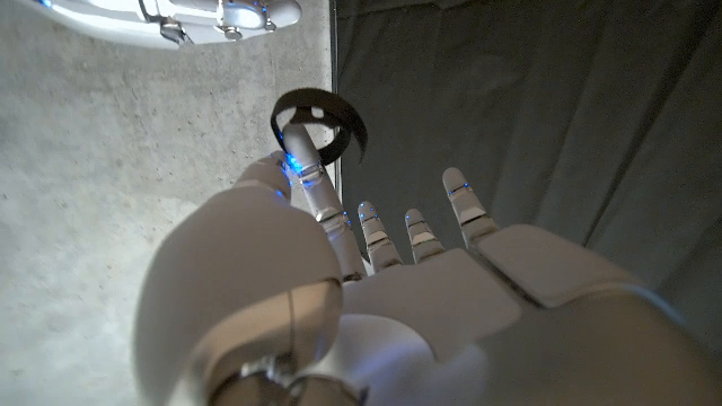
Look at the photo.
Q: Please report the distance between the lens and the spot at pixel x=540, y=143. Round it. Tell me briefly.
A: Estimated at 46 cm.
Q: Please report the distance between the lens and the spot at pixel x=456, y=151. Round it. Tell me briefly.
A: Estimated at 59 cm.
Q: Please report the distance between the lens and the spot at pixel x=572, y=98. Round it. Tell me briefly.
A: Estimated at 41 cm.
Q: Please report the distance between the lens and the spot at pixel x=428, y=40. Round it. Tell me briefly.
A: Estimated at 58 cm.
